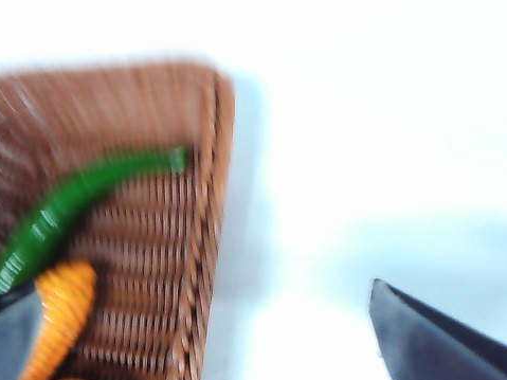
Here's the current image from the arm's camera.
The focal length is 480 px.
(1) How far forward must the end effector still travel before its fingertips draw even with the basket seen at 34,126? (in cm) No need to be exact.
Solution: 22 cm
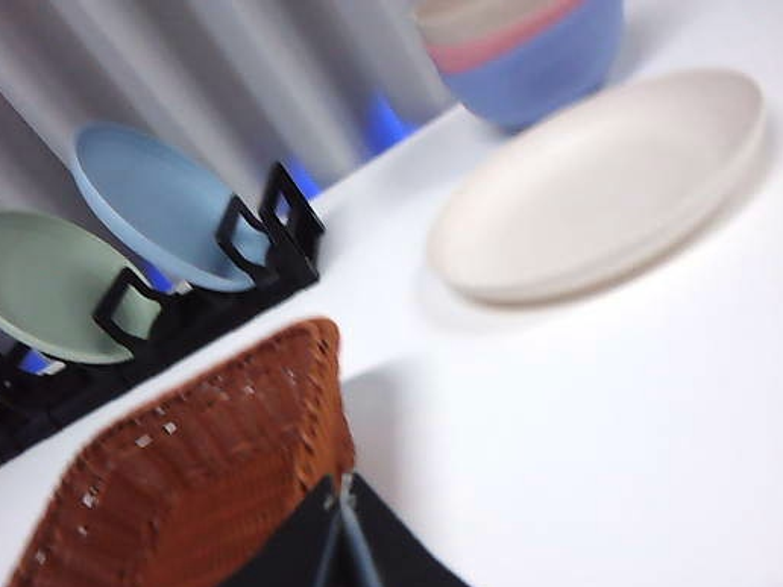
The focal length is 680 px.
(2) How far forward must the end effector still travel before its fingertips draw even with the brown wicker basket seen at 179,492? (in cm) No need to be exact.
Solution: 25 cm
